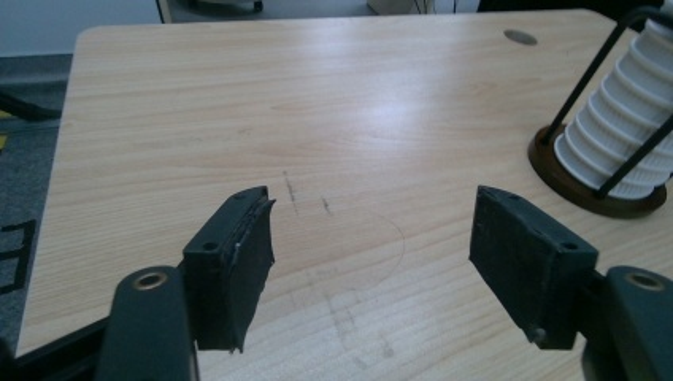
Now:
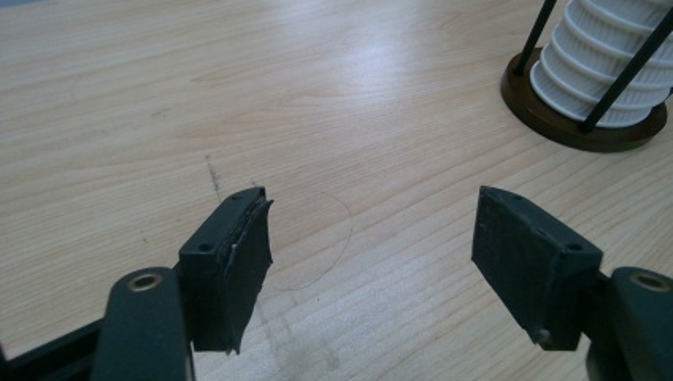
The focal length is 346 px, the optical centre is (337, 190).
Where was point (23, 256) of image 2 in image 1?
[135, 230]
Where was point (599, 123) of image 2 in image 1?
[610, 192]
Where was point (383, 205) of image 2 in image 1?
[429, 233]
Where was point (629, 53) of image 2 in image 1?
[639, 140]
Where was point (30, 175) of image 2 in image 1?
[140, 166]
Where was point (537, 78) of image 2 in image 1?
[560, 149]
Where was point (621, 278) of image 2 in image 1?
on the gripper
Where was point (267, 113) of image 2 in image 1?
[334, 144]
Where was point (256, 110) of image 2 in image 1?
[325, 140]
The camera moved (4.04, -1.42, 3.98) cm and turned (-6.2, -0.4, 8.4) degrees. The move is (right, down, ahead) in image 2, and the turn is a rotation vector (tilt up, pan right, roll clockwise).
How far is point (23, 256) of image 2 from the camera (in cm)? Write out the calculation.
Match in image 1: (135, 230)
Lens distortion: small
Without the rotation = (135, 230) rotated by (6.2, 0.4, -8.4) degrees = (146, 221)
Shift in x = 146 - 23 = 123 px
Pixels from centre = 146 - 337 = -191 px
Depth = (focal length * move right - pixels from centre * move ahead) / shift = (346 * 4.04 - (-191) * 3.98) / 123 = (1397.84 - (-760.18)) / 123 = 2158.02 / 123 = 17.5 cm
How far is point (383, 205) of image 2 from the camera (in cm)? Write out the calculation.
Match in image 1: (429, 233)
Lens distortion: small
Without the rotation = (429, 233) rotated by (6.2, 0.4, -8.4) degrees = (434, 182)
Shift in x = 434 - 383 = 51 px
Pixels from centre = 434 - 337 = 97 px
Depth = (focal length * move right - pixels from centre * move ahead) / shift = (346 * 4.04 - 97 * 3.98) / 51 = (1397.84 - 386.06) / 51 = 1011.78 / 51 = 19.8 cm
